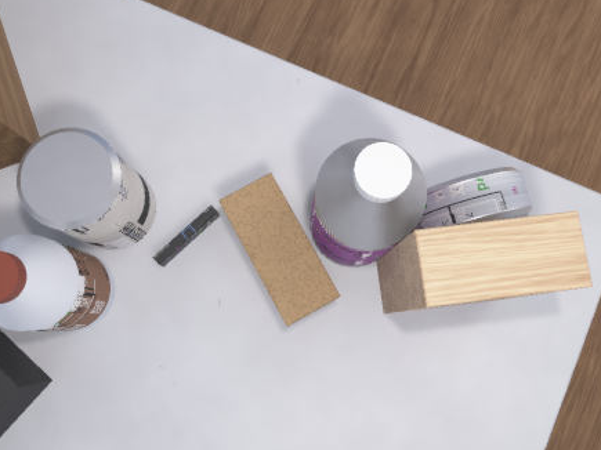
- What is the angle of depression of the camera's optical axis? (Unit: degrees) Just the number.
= 81
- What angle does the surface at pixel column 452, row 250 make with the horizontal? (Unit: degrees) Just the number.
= 0
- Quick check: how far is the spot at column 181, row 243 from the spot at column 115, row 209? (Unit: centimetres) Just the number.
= 9.3
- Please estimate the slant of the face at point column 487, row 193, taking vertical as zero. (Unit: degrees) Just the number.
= 87
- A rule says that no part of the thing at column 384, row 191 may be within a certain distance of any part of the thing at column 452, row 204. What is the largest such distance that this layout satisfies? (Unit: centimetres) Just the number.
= 0.5
